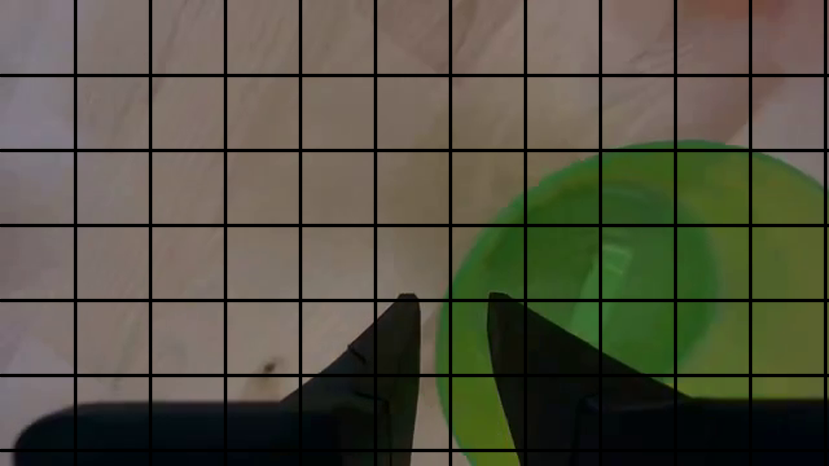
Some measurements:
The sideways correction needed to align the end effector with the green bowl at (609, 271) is 59 mm to the right.
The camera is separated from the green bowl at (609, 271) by 151 mm.
